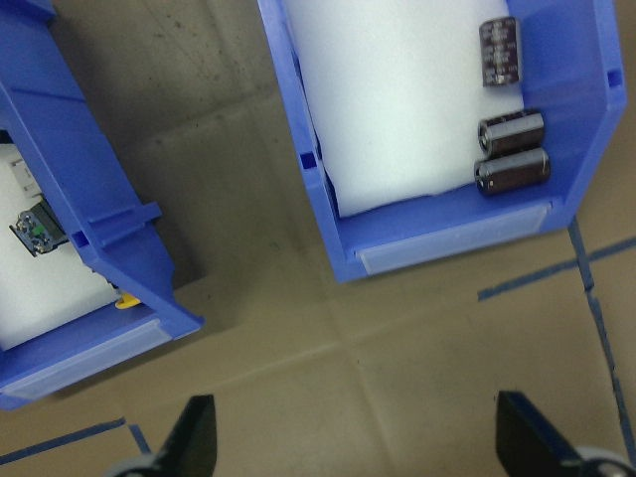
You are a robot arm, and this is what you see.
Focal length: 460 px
- depth order the point at (280, 209) vs the point at (521, 153) - farther: the point at (280, 209)
- depth reading for the point at (309, 320): 44.8 cm
- distance from the point at (536, 102) to the point at (20, 286): 48.1 cm
- the point at (79, 288) / the point at (521, 153) distance: 40.5 cm
- 3D distance between the point at (209, 39) and the point at (280, 209): 15.9 cm
- the point at (20, 286) camera depth: 42.8 cm
